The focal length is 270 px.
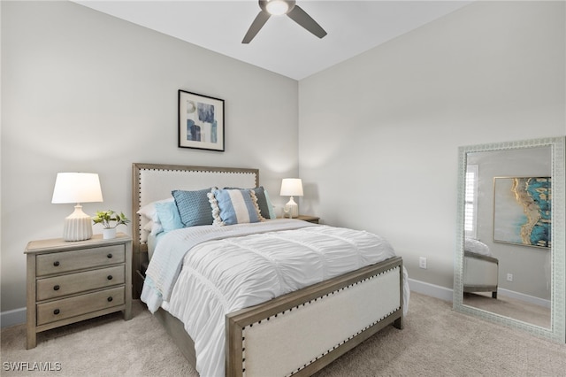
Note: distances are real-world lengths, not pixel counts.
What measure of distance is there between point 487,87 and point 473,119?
0.31 meters

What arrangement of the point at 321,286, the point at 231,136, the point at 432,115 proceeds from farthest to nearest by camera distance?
the point at 231,136 > the point at 432,115 > the point at 321,286

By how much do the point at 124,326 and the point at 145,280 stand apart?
0.42m

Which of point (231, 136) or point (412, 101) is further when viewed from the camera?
point (231, 136)

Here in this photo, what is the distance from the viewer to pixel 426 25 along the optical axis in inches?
118

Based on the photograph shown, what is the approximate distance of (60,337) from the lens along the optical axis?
2123 millimetres

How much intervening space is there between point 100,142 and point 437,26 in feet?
12.2

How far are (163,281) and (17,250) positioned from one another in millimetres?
1472

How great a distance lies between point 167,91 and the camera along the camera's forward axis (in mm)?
3180

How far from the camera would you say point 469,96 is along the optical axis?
8.88ft

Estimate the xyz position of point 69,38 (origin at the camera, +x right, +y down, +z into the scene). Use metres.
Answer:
(-2.02, -1.42, 2.59)

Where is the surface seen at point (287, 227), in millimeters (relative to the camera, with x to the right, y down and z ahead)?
(46, 373, 2590)

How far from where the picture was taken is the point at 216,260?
1.64 metres

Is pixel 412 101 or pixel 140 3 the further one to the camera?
pixel 412 101

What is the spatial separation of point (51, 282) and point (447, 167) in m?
3.68

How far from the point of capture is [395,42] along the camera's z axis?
326cm

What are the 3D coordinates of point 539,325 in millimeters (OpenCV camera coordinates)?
(2070, 1101, 2203)

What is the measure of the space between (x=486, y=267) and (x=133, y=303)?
134 inches

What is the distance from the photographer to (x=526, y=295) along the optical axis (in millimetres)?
2303

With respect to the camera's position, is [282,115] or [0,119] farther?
[282,115]

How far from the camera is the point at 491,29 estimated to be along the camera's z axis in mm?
2555

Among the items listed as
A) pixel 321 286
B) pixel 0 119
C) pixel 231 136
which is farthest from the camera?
pixel 231 136

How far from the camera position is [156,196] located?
3.02 metres
